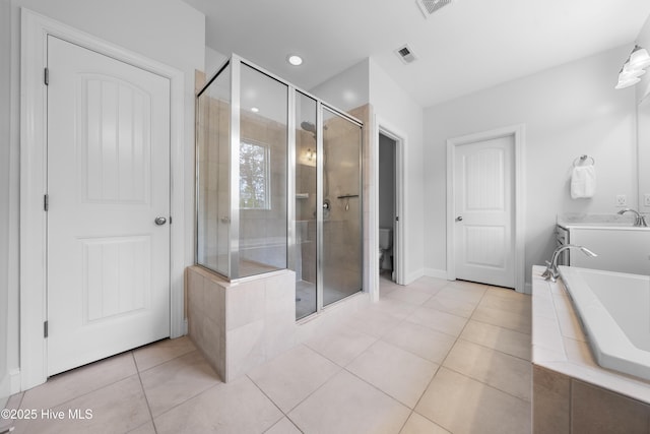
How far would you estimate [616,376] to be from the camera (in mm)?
677

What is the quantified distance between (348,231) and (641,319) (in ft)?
6.49

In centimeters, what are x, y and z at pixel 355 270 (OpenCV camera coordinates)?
(33, 58, 240)

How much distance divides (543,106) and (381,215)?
2.39 m

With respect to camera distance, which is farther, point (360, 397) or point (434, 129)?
point (434, 129)

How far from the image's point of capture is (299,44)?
7.27ft

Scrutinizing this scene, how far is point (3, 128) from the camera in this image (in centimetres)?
112

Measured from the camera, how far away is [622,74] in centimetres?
186

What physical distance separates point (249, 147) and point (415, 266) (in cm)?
277

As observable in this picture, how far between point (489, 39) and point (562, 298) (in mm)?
2296

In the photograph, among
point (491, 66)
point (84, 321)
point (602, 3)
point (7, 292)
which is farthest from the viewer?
point (491, 66)

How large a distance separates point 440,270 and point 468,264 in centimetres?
37

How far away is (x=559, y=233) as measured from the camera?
2.36 metres

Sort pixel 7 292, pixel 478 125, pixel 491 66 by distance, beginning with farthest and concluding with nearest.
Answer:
pixel 478 125 → pixel 491 66 → pixel 7 292

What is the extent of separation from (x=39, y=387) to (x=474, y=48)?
412 centimetres

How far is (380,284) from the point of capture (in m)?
3.05

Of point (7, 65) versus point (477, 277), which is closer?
point (7, 65)

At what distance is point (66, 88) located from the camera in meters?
1.31

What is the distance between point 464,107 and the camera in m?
3.09

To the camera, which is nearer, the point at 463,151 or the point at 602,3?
the point at 602,3

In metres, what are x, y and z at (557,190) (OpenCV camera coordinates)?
(2.58, -0.29, 2.50)

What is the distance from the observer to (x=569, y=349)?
0.83 m

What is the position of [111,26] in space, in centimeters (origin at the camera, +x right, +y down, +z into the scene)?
(-137, -122, 144)
